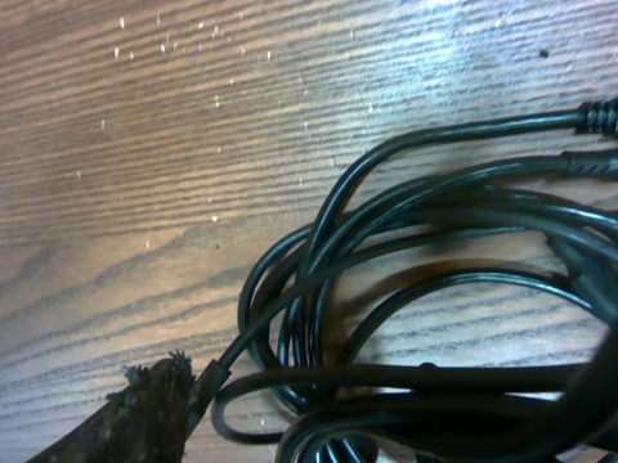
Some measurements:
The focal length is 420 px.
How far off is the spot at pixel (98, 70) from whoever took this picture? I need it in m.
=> Its depth is about 0.160 m.
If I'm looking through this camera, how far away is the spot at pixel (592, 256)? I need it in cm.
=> That's 11.8 cm.
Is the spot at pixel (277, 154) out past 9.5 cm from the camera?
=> Yes.
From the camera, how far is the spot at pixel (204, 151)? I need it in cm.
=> 15.4 cm.
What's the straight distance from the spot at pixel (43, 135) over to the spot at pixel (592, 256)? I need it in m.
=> Looks like 0.204 m.
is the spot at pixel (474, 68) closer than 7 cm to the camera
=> No.
